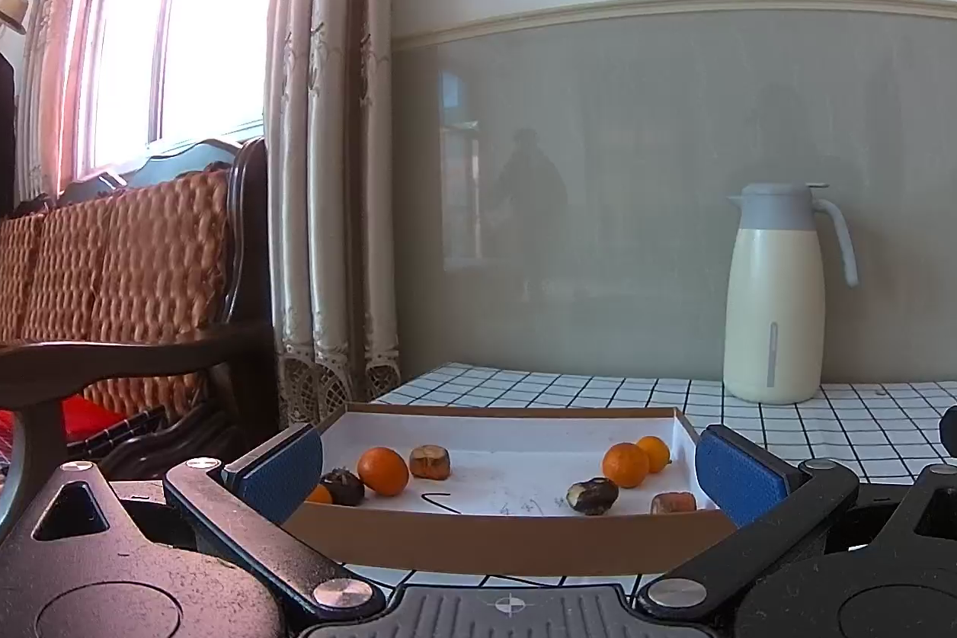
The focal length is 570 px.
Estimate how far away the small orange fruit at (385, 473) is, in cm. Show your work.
True size ≈ 4.3 cm
Edge pixels: (364, 452), (402, 489)
Size in pixels = √((402 − 364)² + (489 − 452)²) = 53 px
Distance from the camera = focal length × true size ÷ size in pixels = 570 × 4.3 ÷ 53 = 46.2 cm
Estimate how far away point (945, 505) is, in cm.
7.3
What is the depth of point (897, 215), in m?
0.670
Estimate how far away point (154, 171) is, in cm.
109.3
